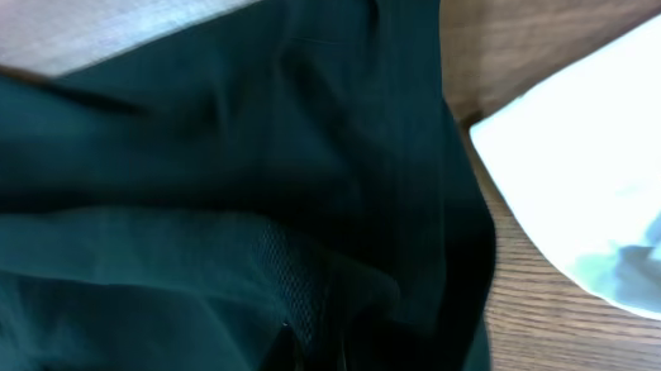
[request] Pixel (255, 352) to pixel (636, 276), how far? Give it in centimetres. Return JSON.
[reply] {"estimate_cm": 20.3}
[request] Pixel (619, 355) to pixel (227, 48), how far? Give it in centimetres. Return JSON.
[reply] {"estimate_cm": 22.0}
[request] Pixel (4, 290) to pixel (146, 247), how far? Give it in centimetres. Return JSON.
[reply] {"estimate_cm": 22.2}
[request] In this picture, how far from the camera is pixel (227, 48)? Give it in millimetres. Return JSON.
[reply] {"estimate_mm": 198}
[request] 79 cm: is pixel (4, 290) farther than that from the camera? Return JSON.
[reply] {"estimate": false}
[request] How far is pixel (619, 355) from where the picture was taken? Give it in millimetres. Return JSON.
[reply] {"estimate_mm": 170}
